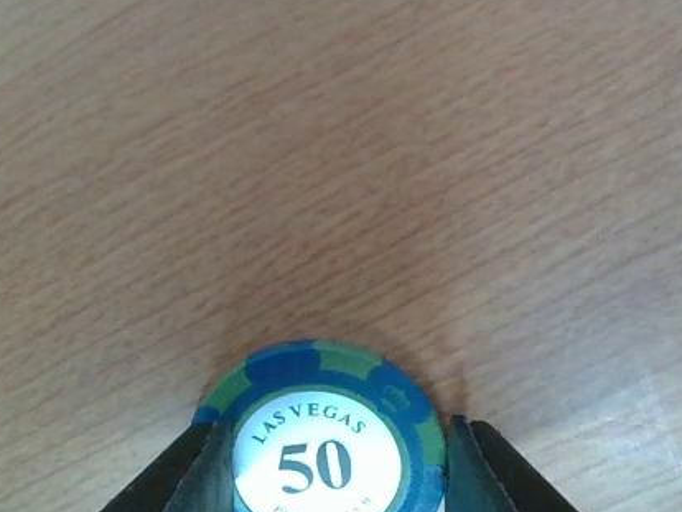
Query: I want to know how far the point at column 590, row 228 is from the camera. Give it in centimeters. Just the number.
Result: 8.9
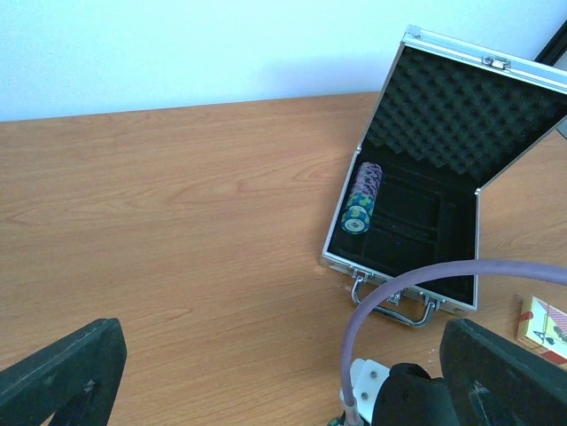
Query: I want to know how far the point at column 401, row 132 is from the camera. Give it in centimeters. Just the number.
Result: 51.2
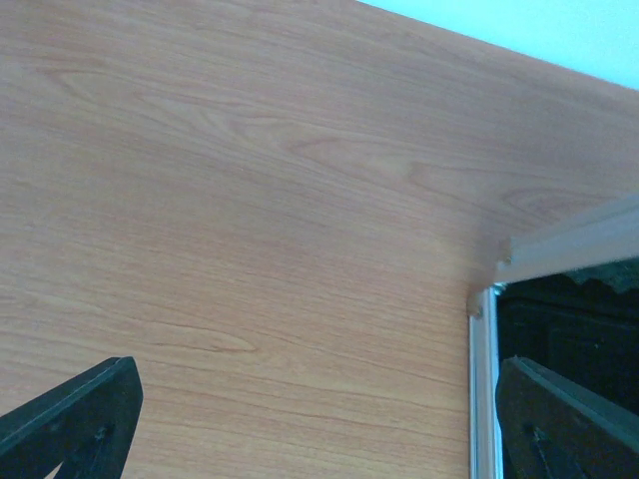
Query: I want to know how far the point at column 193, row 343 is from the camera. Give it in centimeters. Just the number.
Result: 26.1
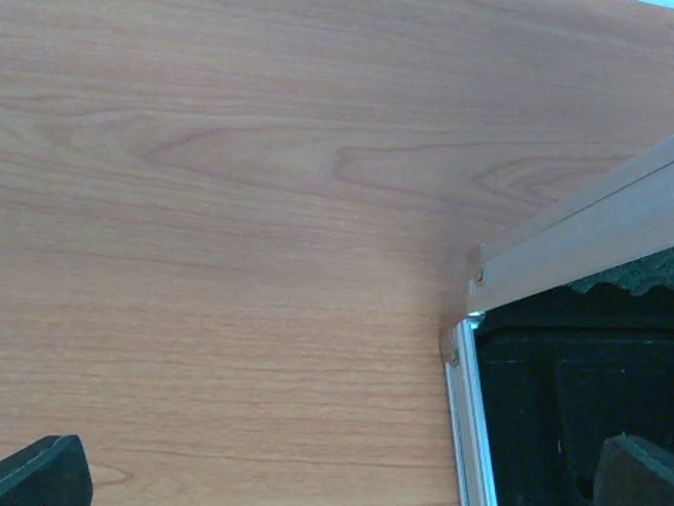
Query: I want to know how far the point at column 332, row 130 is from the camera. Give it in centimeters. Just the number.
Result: 34.5
